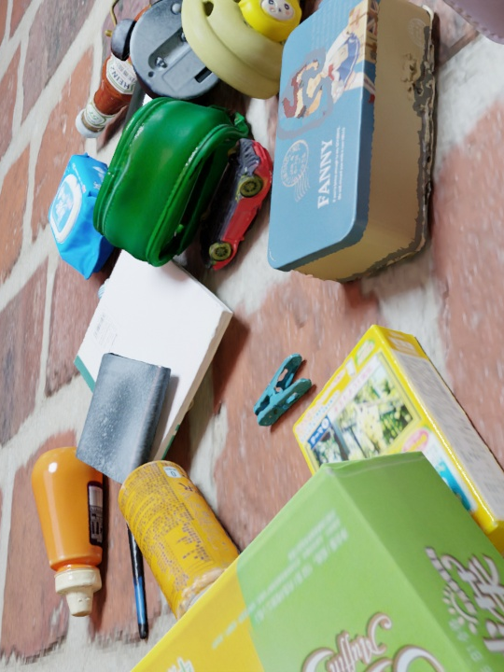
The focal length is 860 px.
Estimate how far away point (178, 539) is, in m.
0.56
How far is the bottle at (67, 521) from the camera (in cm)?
77.7
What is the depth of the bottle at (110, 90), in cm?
91.4
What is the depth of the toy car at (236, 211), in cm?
66.1
